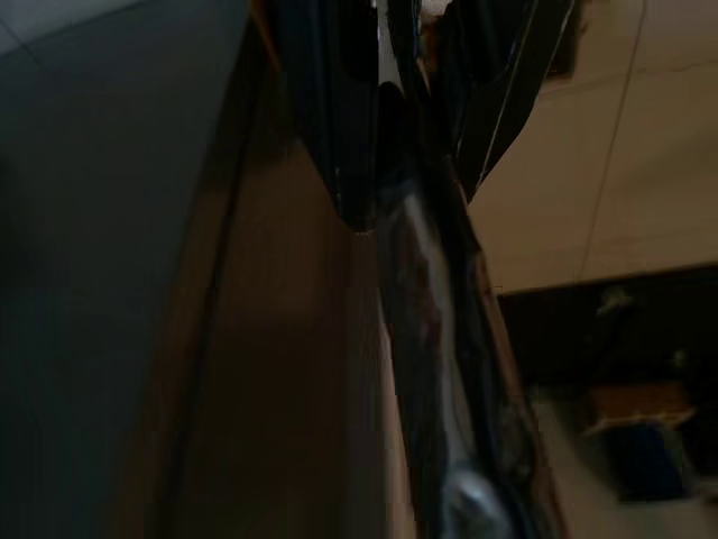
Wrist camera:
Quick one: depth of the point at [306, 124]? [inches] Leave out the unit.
2.8
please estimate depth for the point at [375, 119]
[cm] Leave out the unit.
7.0
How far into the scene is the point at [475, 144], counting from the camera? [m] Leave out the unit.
0.075
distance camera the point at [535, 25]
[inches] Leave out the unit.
2.4
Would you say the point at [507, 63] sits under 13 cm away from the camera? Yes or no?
Yes
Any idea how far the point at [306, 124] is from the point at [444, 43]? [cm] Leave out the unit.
2.5
